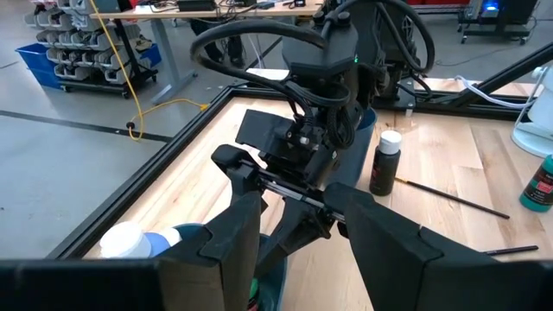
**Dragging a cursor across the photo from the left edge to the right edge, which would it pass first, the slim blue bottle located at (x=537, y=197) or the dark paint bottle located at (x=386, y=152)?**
The dark paint bottle.

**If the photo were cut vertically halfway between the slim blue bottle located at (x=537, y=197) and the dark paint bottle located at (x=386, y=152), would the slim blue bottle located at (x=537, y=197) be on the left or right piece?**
Right.

